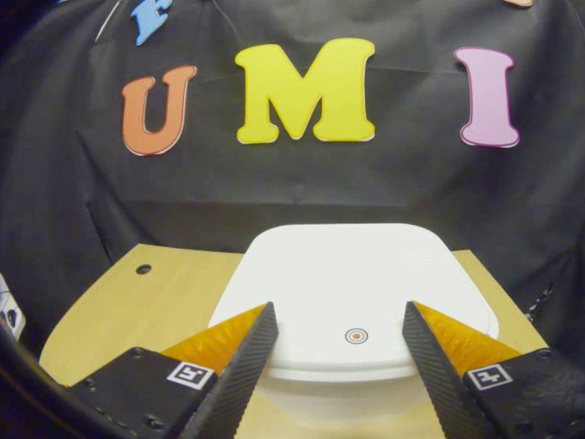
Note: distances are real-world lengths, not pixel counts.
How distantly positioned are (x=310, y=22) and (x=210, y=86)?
326mm

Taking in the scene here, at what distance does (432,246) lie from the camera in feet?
0.76

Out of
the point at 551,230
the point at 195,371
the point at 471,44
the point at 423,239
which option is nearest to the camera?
the point at 195,371

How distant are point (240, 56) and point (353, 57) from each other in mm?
297

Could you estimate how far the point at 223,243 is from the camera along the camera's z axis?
2.566 feet

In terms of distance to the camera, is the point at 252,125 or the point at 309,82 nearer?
the point at 309,82

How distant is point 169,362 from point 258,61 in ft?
2.27

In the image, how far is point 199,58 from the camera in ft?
1.82

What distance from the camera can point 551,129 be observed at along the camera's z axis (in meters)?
0.37

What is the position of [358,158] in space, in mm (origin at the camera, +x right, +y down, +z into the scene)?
(158, -169, 592)

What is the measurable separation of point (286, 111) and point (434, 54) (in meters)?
0.41

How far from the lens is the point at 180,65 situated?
0.57 m

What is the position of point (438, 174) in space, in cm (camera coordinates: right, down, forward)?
(35.4, -12.5, 54.3)

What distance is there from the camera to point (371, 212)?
2.080ft

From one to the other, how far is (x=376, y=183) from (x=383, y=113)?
0.650 feet

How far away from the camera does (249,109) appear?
0.60m

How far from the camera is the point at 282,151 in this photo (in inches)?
24.84

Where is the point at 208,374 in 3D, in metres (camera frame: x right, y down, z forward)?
(-0.035, 0.064, 0.074)

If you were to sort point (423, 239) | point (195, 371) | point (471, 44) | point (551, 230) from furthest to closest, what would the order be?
point (551, 230)
point (471, 44)
point (423, 239)
point (195, 371)

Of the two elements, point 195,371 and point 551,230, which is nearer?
point 195,371

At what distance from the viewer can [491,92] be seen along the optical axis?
0.40 metres

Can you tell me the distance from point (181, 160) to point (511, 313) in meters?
0.97

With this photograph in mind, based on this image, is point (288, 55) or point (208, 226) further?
point (208, 226)
